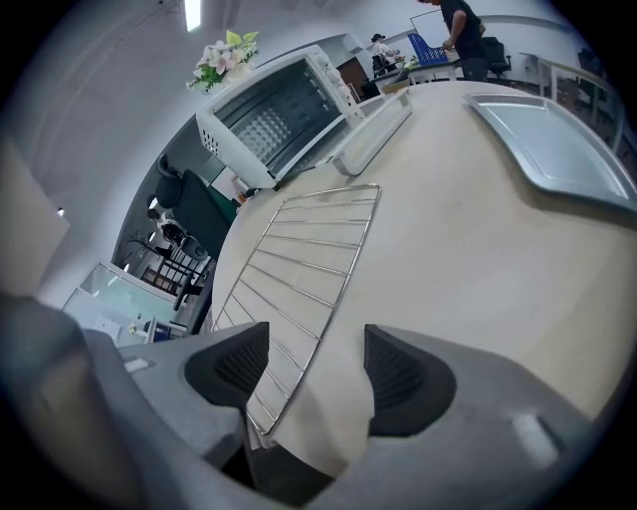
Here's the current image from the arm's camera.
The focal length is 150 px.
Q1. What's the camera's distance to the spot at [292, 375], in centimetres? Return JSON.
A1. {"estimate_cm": 11.5}

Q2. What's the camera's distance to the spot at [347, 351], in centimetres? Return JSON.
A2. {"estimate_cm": 10.4}

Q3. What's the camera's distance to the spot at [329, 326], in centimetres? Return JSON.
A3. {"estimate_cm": 12.4}

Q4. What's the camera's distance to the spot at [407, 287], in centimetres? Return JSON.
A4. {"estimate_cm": 10.4}

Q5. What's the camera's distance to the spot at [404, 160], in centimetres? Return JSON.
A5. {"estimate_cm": 17.2}

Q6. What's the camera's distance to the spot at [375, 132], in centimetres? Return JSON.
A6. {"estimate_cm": 20.7}

